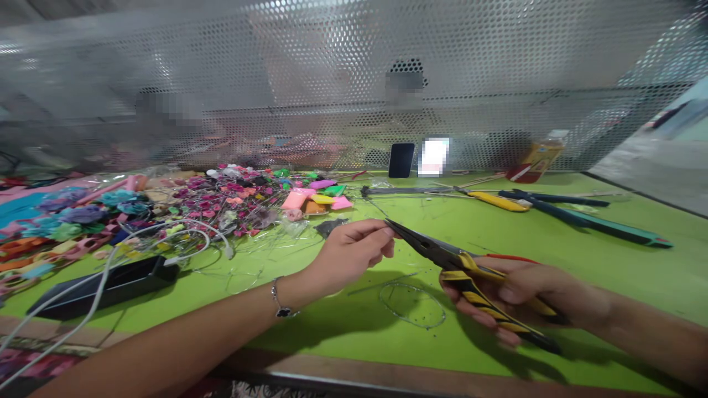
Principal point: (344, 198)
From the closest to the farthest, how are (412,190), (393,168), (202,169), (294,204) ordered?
(294,204) < (412,190) < (393,168) < (202,169)

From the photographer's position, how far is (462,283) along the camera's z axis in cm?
17.5

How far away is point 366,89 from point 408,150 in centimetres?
67.9

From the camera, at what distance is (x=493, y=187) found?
506 mm

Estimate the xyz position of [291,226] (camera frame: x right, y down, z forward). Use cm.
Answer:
(-11.5, 8.0, 38.2)

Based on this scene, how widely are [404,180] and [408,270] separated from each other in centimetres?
38.9

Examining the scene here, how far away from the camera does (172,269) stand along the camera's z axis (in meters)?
0.323

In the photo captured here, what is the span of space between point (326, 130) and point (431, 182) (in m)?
0.748

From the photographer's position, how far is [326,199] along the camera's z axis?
1.429 feet

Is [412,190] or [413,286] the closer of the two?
[413,286]

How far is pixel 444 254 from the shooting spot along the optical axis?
0.620 ft

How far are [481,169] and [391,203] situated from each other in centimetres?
43.5

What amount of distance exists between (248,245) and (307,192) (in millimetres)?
217

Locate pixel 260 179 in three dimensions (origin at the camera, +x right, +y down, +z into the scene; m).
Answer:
(-0.223, -0.069, 0.465)

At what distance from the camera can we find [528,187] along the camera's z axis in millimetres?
516

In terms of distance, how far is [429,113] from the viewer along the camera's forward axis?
963mm

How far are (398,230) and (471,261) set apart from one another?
8.2 cm

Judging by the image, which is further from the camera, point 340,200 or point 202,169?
point 202,169

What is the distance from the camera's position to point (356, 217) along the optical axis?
1.377 ft

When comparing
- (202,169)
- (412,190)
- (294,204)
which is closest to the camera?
(294,204)

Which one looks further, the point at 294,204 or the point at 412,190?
the point at 412,190

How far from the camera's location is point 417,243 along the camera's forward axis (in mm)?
196

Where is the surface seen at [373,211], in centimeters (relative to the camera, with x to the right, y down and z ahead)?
(7.5, 3.9, 44.4)
